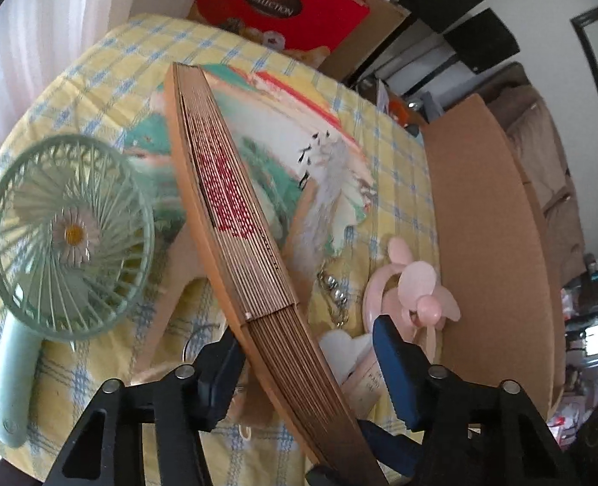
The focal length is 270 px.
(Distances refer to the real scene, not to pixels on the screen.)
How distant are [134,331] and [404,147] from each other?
0.308 metres

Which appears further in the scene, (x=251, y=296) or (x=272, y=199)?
(x=272, y=199)

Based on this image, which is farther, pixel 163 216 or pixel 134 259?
pixel 163 216

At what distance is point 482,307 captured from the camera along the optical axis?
19.3 cm

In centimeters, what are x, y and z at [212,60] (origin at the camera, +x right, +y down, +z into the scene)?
(-7.4, -15.4, 17.7)

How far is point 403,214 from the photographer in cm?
23.3

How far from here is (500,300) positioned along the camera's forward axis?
17.9 centimetres

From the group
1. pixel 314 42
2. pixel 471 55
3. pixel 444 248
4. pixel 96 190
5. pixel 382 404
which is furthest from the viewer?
pixel 471 55

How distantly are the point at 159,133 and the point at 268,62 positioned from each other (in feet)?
0.455

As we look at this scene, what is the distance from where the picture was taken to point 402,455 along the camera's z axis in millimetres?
85

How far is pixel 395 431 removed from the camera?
149 mm

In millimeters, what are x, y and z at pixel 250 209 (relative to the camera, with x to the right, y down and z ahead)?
(-20, -14, 107)

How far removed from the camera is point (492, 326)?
0.177 metres

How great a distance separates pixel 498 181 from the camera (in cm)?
21.2

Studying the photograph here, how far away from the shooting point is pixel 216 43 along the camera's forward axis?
0.186 m

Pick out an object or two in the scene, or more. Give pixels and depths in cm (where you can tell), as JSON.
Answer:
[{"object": "green handheld fan", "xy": [65, 242]}, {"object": "pink handheld fan", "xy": [417, 298], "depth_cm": 15.6}, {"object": "sofa", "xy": [545, 155]}, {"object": "red gift box", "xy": [279, 13]}, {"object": "yellow checked table", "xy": [107, 61]}, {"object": "open painted paper fan", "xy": [315, 163], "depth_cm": 18.7}]

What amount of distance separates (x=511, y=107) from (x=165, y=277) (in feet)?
3.737

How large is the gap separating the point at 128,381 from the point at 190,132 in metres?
0.116
